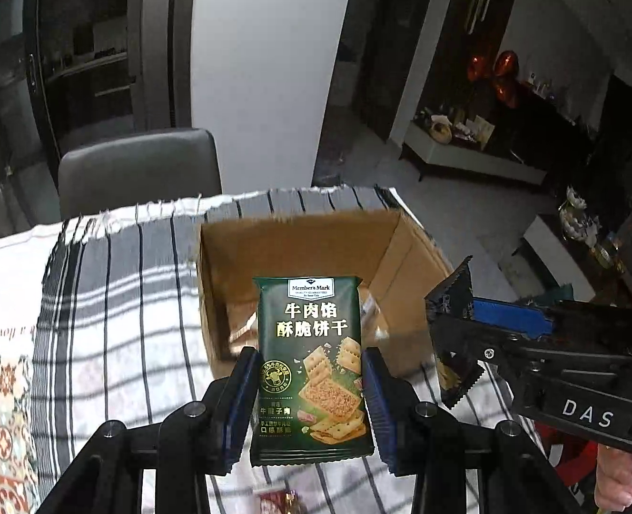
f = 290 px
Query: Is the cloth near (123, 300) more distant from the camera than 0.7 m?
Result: no
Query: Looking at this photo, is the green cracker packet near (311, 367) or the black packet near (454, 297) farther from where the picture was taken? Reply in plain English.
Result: Measured from the camera, the farther of the green cracker packet near (311, 367) and the black packet near (454, 297) is the black packet.
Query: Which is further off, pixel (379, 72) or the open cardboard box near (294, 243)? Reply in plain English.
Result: Checking pixel (379, 72) against the open cardboard box near (294, 243), the farther from the camera turns out to be pixel (379, 72).
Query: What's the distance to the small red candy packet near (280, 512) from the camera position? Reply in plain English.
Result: Looking through the camera, the small red candy packet near (280, 512) is about 0.204 m away.
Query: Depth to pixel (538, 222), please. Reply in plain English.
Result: The camera's distance to pixel (538, 222) comes out to 1.553 m.
